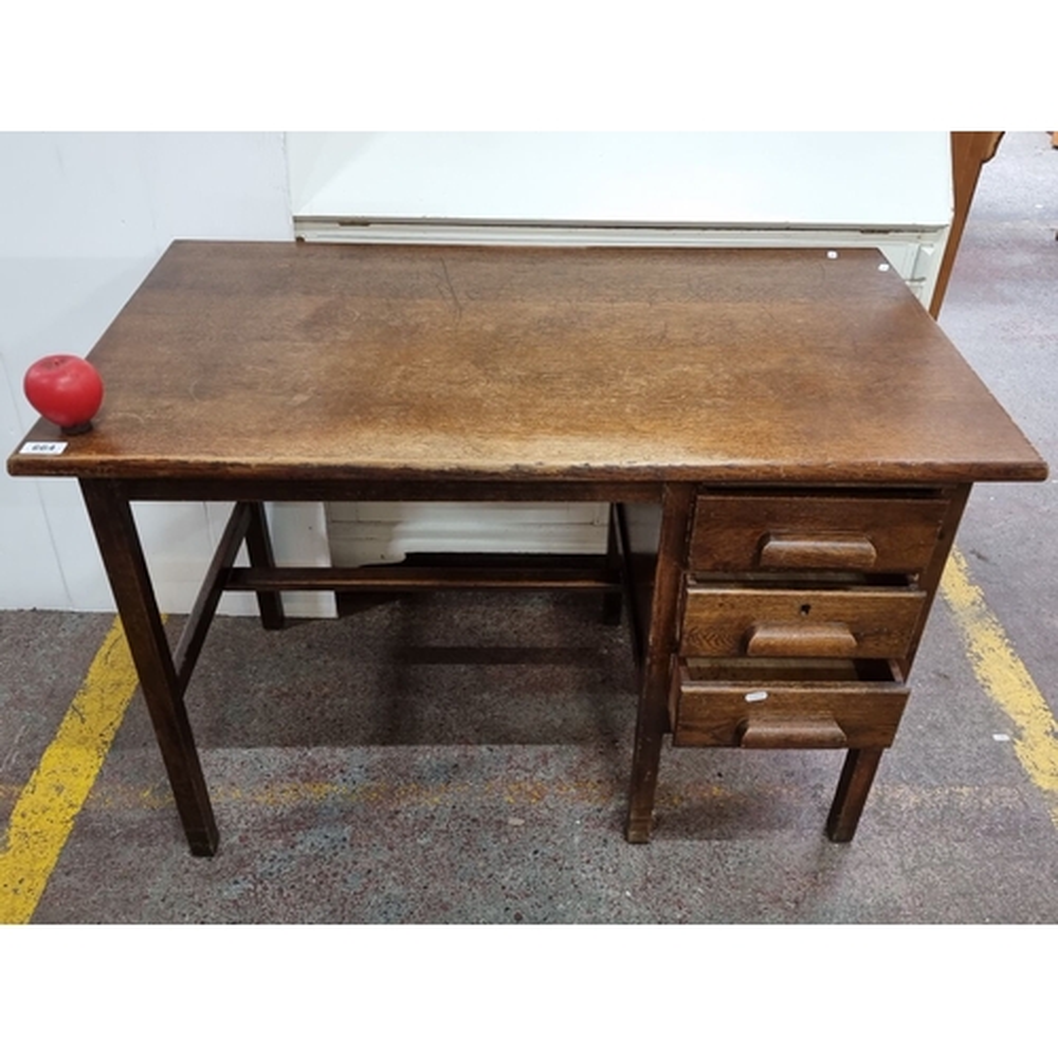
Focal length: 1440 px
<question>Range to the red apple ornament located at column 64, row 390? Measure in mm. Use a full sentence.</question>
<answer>The z-distance from the camera to the red apple ornament located at column 64, row 390 is 1653 millimeters.</answer>
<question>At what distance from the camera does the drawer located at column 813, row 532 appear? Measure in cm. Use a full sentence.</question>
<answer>The z-distance from the camera to the drawer located at column 813, row 532 is 175.2 centimeters.</answer>
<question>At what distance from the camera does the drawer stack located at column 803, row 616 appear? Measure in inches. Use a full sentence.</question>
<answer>In this image, the depth of the drawer stack located at column 803, row 616 is roughly 71.4 inches.</answer>
